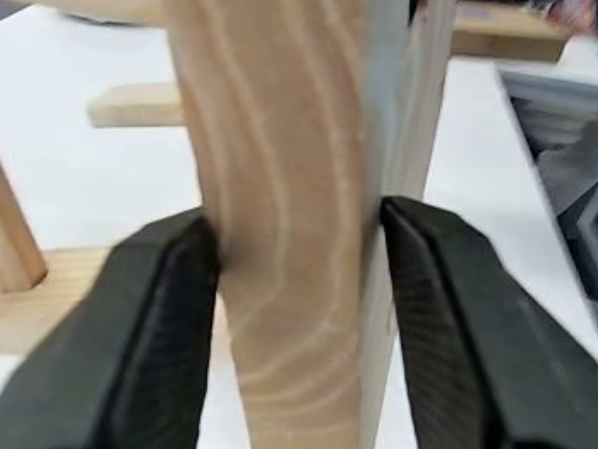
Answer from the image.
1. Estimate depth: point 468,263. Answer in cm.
7.2 cm.
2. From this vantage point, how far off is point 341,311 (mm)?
95 mm from the camera.
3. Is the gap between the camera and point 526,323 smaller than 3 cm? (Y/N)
N.
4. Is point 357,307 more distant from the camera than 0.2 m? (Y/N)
N.
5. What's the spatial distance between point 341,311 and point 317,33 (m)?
roughly 0.049 m
